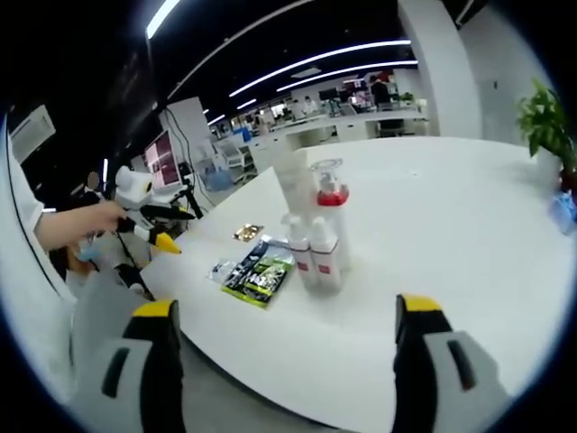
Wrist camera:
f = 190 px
1. depth from camera for the spot at (189, 96)
A: 713.7 centimetres B: 376.4 centimetres
B
2. what depth is the spot at (344, 143) at
A: 103.1 centimetres B: 188.4 centimetres
A
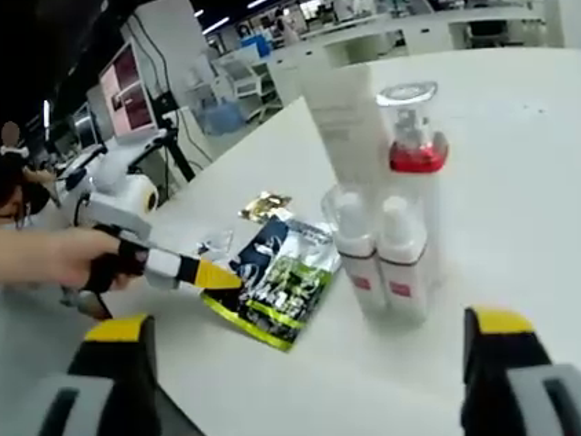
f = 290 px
3. depth from camera for the spot at (496, 240)
A: 2.9 centimetres B: 5.7 centimetres C: 11.4 centimetres D: 22.7 centimetres
D
4. what depth is the spot at (533, 201) at
A: 11.1 centimetres B: 48.2 centimetres C: 100.4 centimetres D: 23.1 centimetres
D
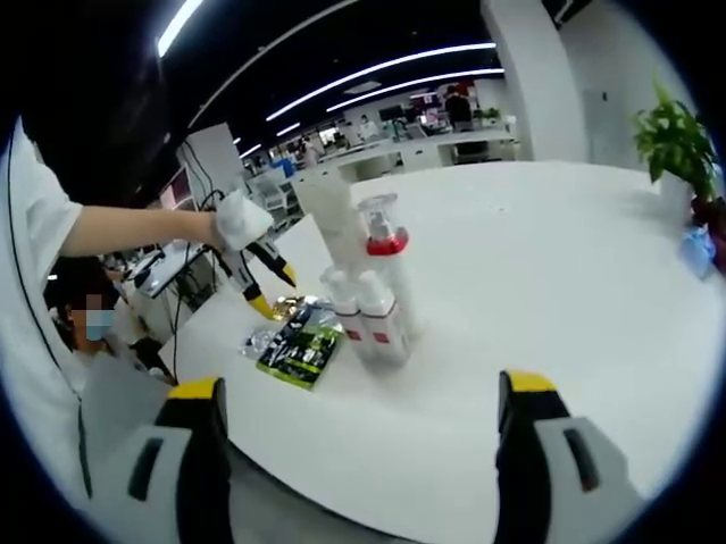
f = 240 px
5. depth from camera for the spot at (482, 423)
A: 95.0 centimetres B: 16.1 centimetres C: 52.6 centimetres D: 29.1 centimetres
B
6. what depth is the spot at (408, 290) at
A: 23.9 centimetres B: 38.4 centimetres C: 14.9 centimetres D: 61.6 centimetres
A
